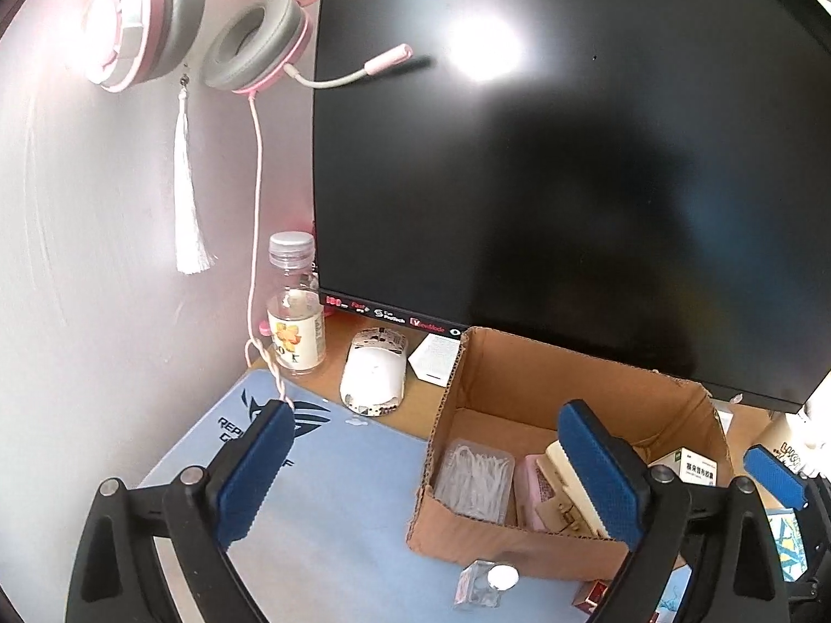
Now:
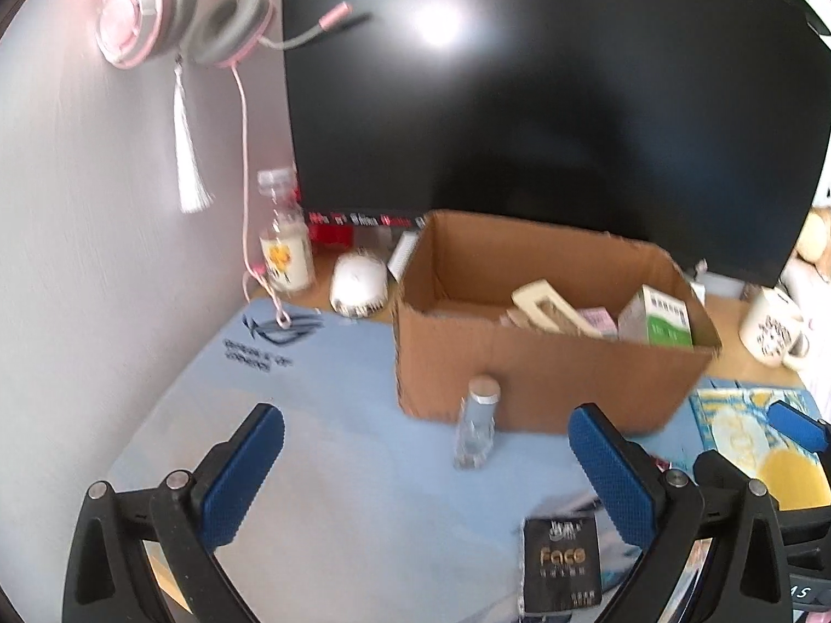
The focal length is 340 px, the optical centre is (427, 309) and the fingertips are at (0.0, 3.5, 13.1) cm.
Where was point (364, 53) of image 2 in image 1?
[417, 111]
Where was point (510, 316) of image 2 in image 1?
[537, 462]
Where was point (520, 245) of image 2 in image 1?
[561, 371]
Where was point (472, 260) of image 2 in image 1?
[505, 380]
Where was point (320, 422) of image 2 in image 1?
[318, 544]
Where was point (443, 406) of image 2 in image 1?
[451, 557]
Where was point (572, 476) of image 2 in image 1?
[566, 621]
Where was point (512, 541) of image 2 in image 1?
out of view
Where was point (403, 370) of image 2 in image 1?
[417, 528]
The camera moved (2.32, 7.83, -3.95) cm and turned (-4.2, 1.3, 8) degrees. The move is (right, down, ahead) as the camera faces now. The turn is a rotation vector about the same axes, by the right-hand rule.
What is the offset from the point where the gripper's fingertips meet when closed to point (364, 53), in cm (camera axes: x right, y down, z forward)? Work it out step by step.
In image 1: (417, 111)
Lens distortion: too large to triangulate
Depth: about 21.7 cm
Right of the camera: about -5.2 cm
Down from the camera: about -21.0 cm
From the fingertips = (right, down, depth) - fingertips = (-5.2, -21.0, 21.7) - (0.0, 3.5, 13.1) = (-5.2, -24.5, 8.6) cm
Would the fingertips close on that exact spot? no
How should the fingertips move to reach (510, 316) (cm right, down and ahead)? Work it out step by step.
In image 1: (537, 462)
Lens distortion: too large to triangulate
Depth: about 26.9 cm
Right of the camera = (x - centre x) * depth / focal length = (510 - 427) * 26.9 / 340 = 6.6 cm
Down from the camera = (y - centre y) * depth / focal length = (316 - 309) * 26.9 / 340 = 0.6 cm
From the fingertips = (right, down, depth) - fingertips = (6.6, 0.6, 26.9) - (0.0, 3.5, 13.1) = (6.6, -2.9, 13.8) cm
Would the fingertips close on that exact spot? no
